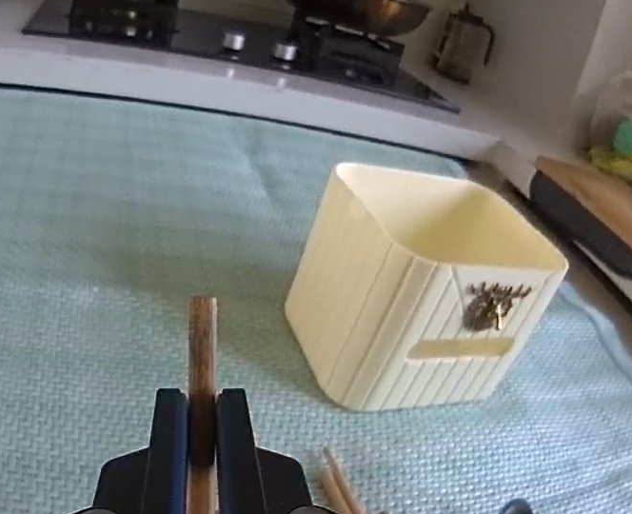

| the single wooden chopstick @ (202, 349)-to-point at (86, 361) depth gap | 8.2 inches. |
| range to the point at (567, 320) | 23.3 inches. |
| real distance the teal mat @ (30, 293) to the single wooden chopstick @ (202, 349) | 11.7 inches. |
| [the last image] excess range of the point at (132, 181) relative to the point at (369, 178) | 5.3 inches. |
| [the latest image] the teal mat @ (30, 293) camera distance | 14.9 inches. |
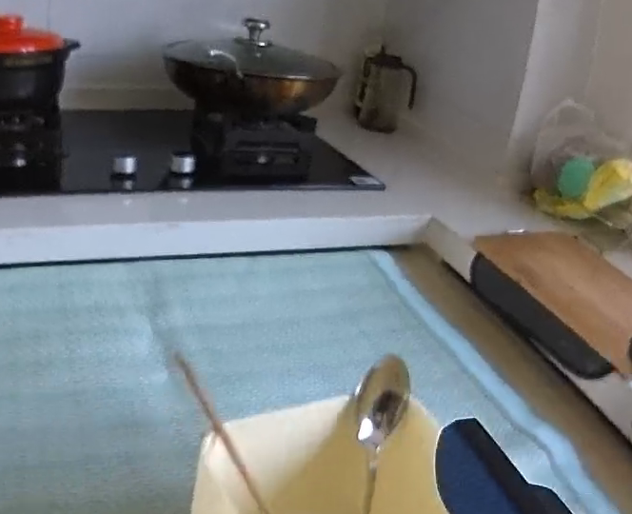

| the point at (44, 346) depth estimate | 21.8 inches. |
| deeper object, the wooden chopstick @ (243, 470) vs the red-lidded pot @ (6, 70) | The red-lidded pot. |
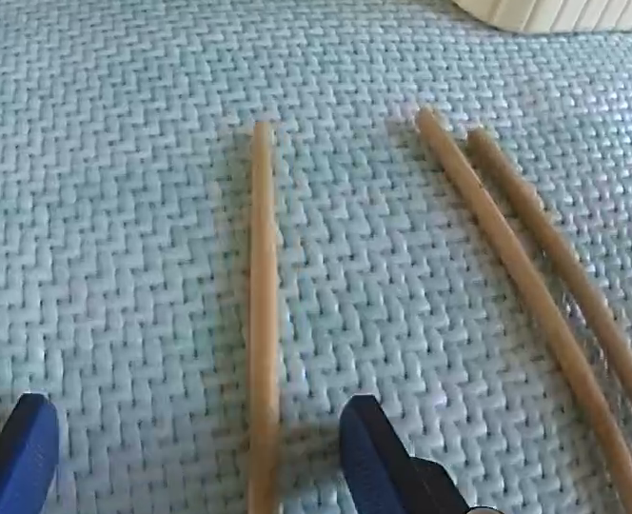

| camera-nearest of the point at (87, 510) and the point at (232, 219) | The point at (87, 510). |
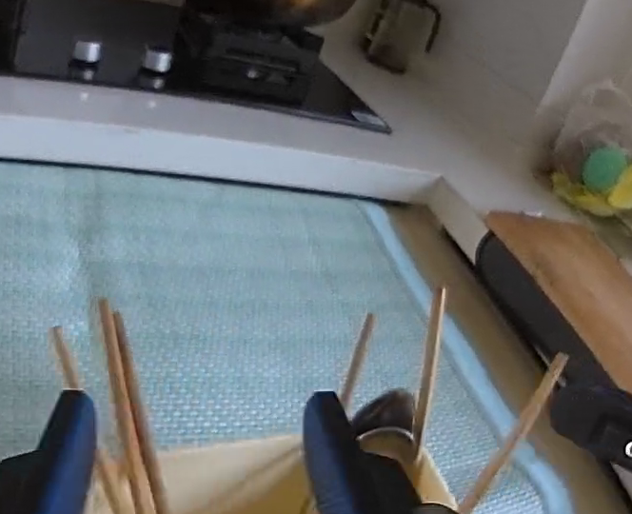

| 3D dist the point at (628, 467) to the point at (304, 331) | 14.4 inches. |
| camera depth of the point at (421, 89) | 43.5 inches. |
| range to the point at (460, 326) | 24.2 inches. |
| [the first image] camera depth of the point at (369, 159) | 32.3 inches. |
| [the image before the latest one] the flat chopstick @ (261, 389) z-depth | 5.0 inches. |
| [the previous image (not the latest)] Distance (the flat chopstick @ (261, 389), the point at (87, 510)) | 1.8 inches. |
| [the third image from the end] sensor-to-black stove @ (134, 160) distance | 31.9 inches. |
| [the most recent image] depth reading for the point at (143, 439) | 8.2 inches. |
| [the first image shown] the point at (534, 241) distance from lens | 17.0 inches. |
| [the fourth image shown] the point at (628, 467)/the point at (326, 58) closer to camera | The point at (628, 467). |
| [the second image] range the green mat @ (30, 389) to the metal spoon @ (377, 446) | 12.8 inches. |
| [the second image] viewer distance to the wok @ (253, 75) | 33.9 inches. |
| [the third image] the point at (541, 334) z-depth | 5.8 inches. |
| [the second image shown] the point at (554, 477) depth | 21.0 inches. |
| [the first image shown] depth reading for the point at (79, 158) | 22.7 inches. |
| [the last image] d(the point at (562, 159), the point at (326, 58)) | 18.0 inches. |
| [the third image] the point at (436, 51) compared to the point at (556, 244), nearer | The point at (556, 244). |
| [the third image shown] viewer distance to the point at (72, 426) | 4.5 inches. |
